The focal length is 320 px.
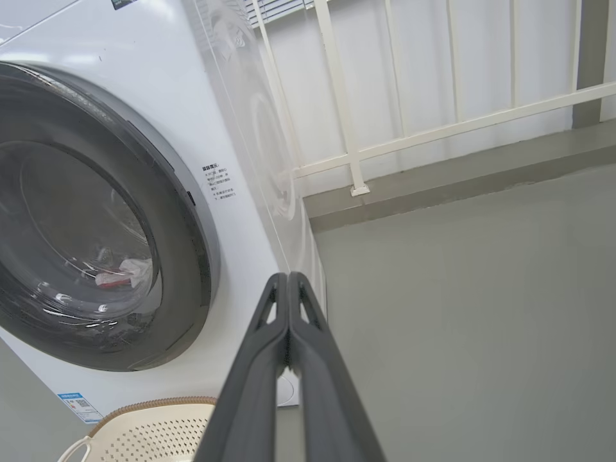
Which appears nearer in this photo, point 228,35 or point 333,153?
point 228,35

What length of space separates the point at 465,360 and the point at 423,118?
1.006m

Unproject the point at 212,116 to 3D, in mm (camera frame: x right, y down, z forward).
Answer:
(-112, -133, 369)

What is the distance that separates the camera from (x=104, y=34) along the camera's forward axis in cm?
33.1

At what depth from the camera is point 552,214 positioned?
1.008 meters

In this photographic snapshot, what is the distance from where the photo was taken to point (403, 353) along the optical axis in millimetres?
689

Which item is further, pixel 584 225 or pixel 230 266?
pixel 584 225

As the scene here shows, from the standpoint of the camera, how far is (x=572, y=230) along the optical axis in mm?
917

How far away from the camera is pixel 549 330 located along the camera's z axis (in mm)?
653

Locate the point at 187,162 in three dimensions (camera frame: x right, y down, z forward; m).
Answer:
(-0.154, -0.087, 0.394)

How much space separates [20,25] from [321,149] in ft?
3.832

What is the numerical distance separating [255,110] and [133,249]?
1.113ft

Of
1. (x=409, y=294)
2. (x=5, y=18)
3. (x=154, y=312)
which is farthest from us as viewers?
(x=409, y=294)

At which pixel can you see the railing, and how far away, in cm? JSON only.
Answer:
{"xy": [341, 96], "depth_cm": 128.3}

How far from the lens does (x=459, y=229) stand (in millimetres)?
1073

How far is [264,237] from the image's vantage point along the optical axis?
437 mm

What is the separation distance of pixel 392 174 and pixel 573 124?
741mm

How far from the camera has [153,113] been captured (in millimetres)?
369
